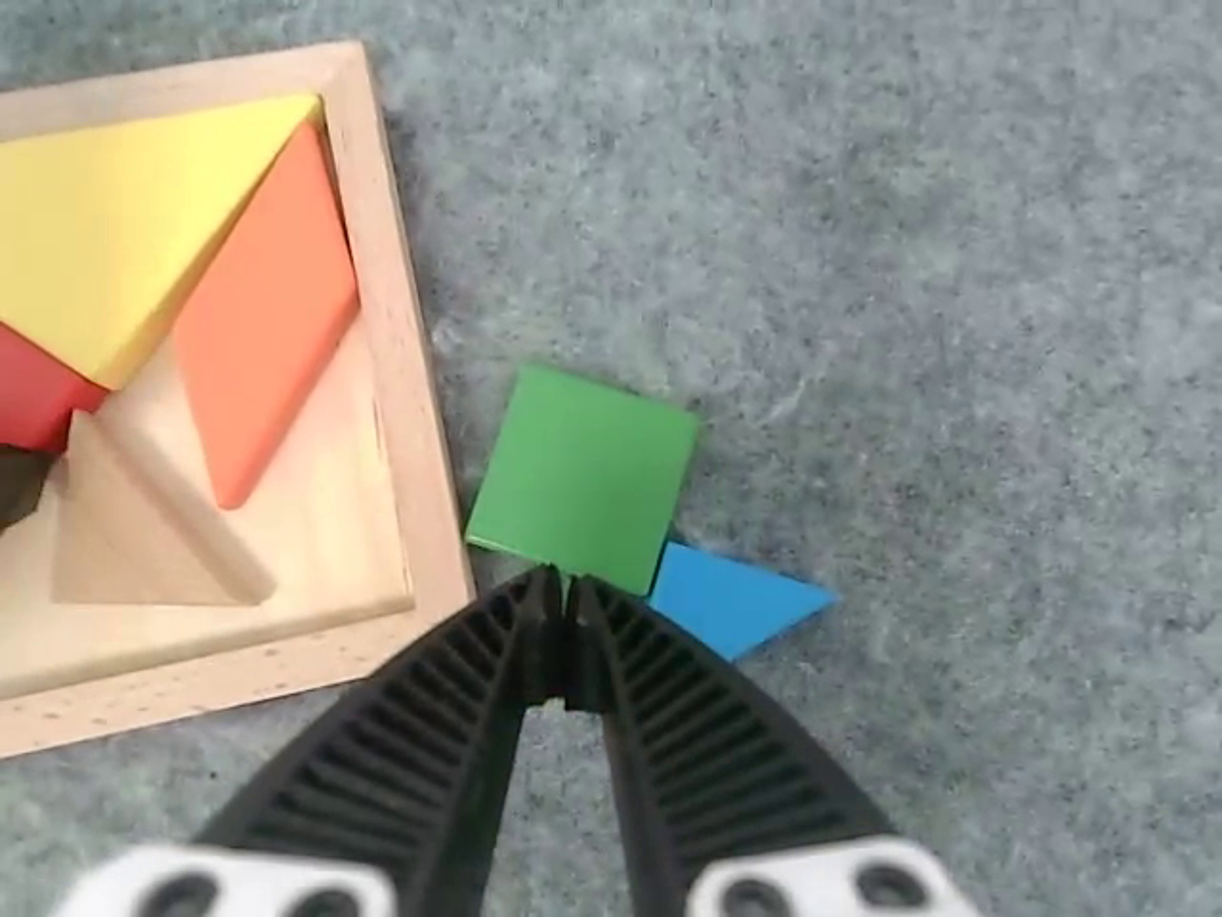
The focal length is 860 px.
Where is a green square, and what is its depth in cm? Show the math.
Position in the image: (583, 482)
Edge pixels: (495, 450), (675, 507)
Size in pixels = sqrt((675 - 495)^2 + (507 - 450)^2) = 189 px
Real size ≈ 3.5 cm
Distance from the camera = focal length * real size / size in pixels = 860 * 3.5 / 189 = 15.9 cm
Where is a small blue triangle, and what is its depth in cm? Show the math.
Position in the image: (728, 602)
Edge pixels: (655, 584), (789, 628)
Size in pixels = sqrt((789 - 655)^2 + (628 - 584)^2) = 141 px
Real size ≈ 2.6 cm
Distance from the camera = focal length * real size / size in pixels = 860 * 2.6 / 141 = 15.9 cm
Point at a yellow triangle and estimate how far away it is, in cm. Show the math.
Position in the image: (117, 211)
Edge pixels: (51, 135), (212, 247)
Size in pixels = sqrt((212 - 51)^2 + (247 - 135)^2) = 196 px
Real size ≈ 3.9 cm
Distance from the camera = focal length * real size / size in pixels = 860 * 3.9 / 196 = 17.1 cm
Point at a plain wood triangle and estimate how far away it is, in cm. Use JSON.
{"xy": [128, 545], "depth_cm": 16.1}
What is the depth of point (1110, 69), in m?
0.190
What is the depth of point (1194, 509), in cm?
17.8
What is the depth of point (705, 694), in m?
0.099
